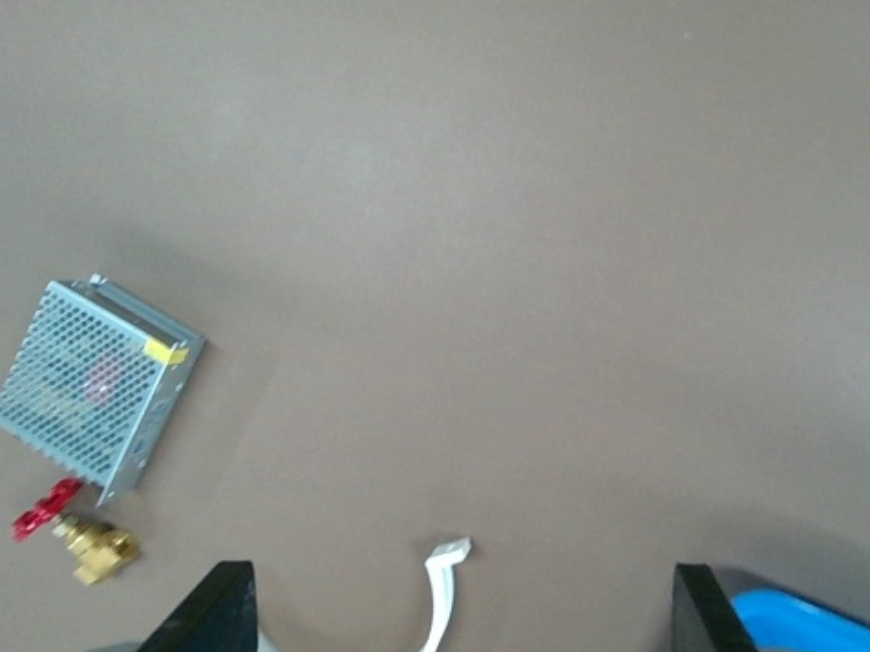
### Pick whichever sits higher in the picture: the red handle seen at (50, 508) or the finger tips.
the red handle seen at (50, 508)

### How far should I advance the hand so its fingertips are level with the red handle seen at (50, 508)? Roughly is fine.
~0.31 m

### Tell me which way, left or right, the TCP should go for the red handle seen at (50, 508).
left

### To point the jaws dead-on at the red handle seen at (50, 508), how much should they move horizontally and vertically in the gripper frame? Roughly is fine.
left by 0.31 m, down by 0.09 m

